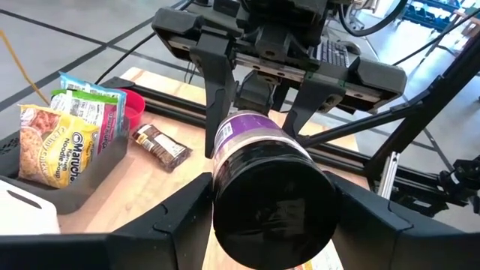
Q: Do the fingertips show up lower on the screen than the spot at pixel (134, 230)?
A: no
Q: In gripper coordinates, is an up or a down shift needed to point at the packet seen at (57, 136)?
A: down
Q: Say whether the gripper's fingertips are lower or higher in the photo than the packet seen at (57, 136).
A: lower
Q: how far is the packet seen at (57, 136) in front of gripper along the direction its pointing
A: 26.6 centimeters
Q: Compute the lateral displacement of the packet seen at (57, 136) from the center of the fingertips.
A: left: 30.8 centimeters
